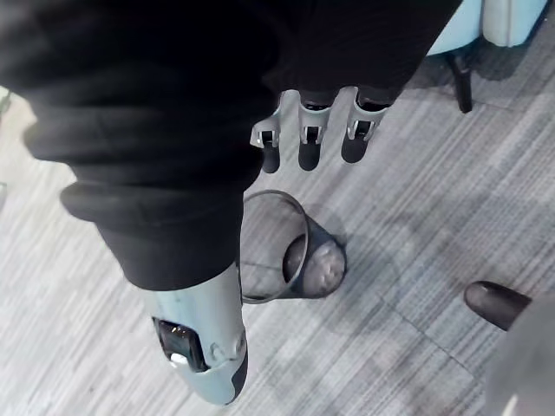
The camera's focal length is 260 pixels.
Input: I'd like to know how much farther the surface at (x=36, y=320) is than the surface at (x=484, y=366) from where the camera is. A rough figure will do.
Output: 105 cm.
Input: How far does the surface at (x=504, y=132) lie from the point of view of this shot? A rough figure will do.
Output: 52 cm.
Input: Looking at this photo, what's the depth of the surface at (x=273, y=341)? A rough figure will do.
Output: 67 cm.
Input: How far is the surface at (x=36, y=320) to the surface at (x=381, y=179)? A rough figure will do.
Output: 197 cm.
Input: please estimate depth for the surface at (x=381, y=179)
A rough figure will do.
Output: 63 cm.
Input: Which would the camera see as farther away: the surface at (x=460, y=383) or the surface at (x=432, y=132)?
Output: The surface at (x=432, y=132).
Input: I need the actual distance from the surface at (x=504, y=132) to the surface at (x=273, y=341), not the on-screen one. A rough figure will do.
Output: 69 cm.
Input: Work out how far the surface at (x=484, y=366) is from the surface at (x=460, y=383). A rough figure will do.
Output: 5 cm.
